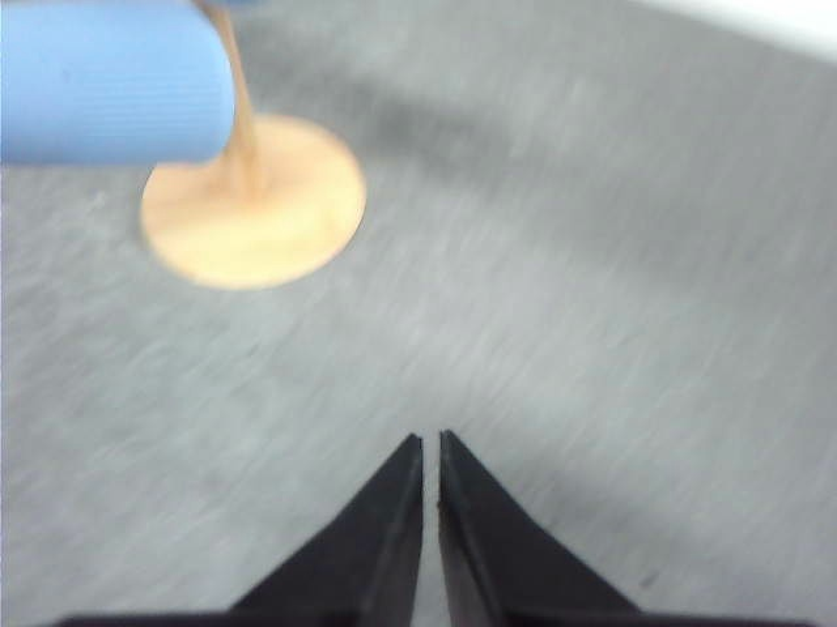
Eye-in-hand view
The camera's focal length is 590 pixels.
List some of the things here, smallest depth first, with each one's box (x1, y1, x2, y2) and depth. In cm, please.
blue cylinder: [0, 0, 234, 165]; 23.0 cm
wooden stand: [141, 5, 365, 289]; 40.6 cm

